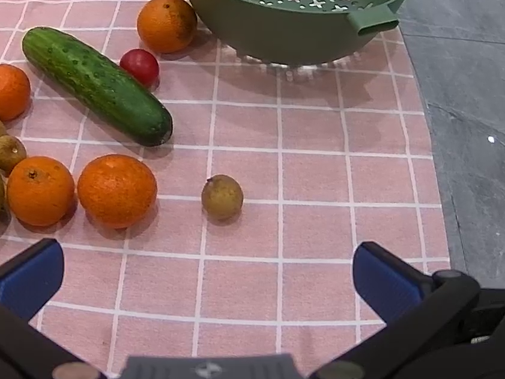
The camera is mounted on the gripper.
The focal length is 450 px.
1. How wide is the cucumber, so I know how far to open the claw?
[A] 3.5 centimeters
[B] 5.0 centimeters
A
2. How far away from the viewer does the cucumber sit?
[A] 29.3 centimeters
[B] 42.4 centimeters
A
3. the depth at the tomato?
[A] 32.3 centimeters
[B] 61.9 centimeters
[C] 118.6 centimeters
A
